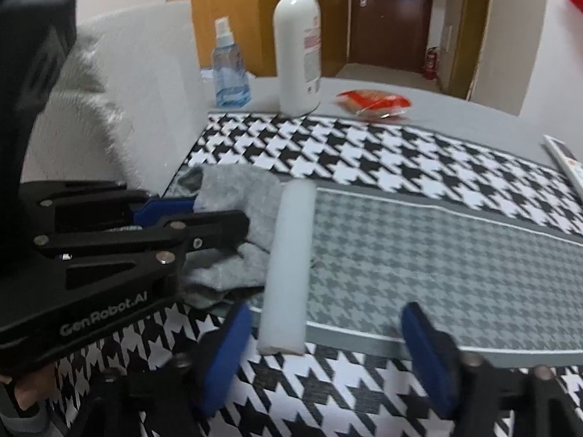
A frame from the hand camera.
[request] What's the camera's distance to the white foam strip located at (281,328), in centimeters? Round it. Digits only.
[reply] 12
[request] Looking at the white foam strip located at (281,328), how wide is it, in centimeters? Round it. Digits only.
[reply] 2
